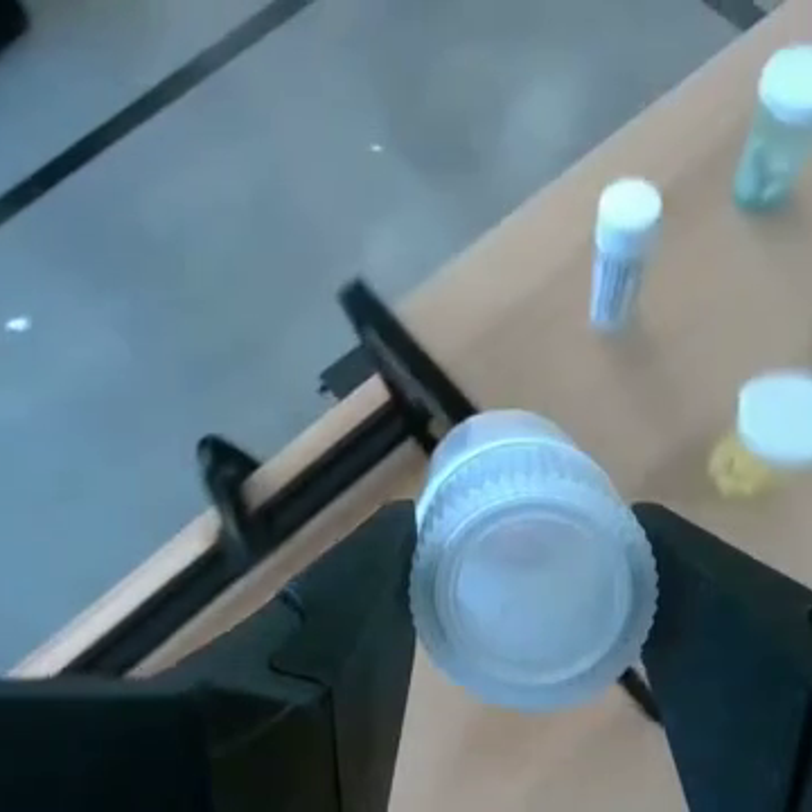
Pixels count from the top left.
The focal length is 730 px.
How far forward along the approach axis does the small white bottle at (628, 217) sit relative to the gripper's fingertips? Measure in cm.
12.5 centimeters
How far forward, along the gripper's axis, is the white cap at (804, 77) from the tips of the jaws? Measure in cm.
16.6 centimeters
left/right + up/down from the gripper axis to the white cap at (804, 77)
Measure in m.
right 0.100 meters; up 0.077 meters
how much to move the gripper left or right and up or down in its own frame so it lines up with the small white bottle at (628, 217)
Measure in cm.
right 3.6 centimeters; up 3.6 centimeters
